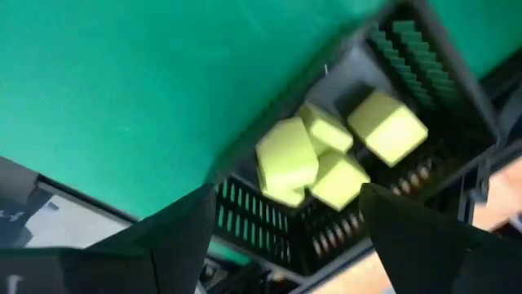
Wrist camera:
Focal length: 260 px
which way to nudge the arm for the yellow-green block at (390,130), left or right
right

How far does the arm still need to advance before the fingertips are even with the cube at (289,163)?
about 5.2 cm

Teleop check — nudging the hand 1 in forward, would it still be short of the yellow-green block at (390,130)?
yes

